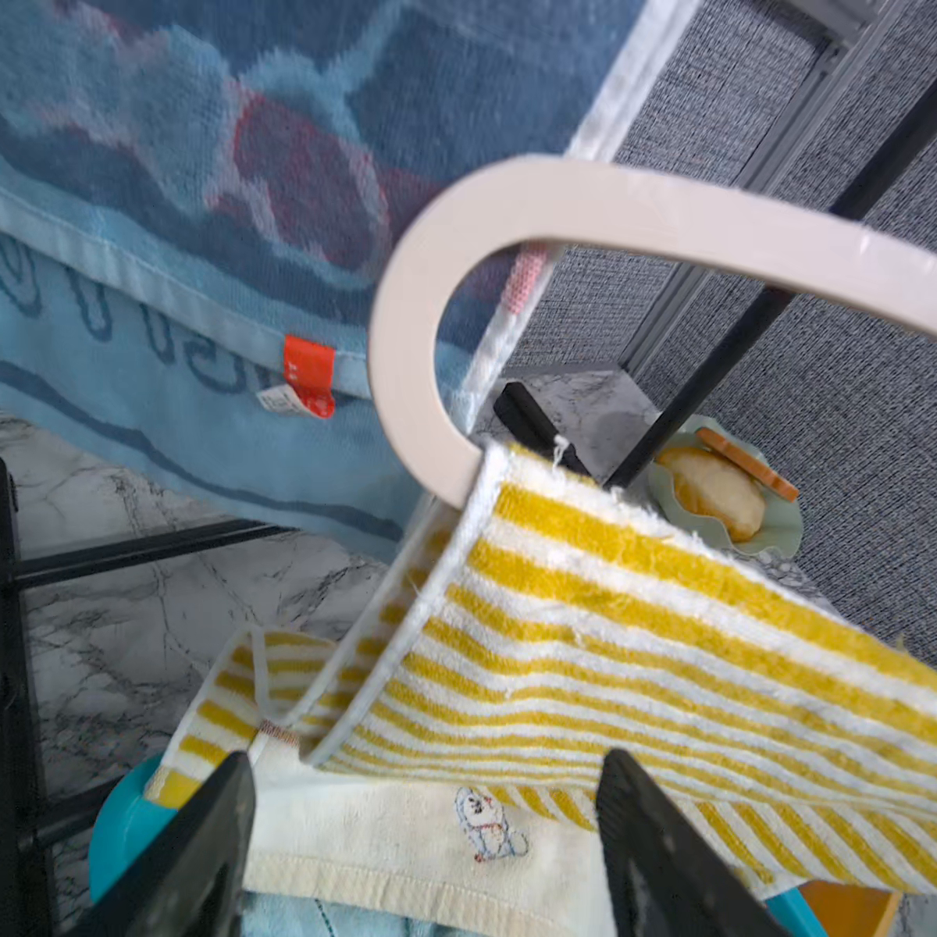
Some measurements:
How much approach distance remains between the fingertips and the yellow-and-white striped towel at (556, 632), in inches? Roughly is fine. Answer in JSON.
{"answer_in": 2}
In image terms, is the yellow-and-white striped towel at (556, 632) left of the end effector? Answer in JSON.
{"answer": false}
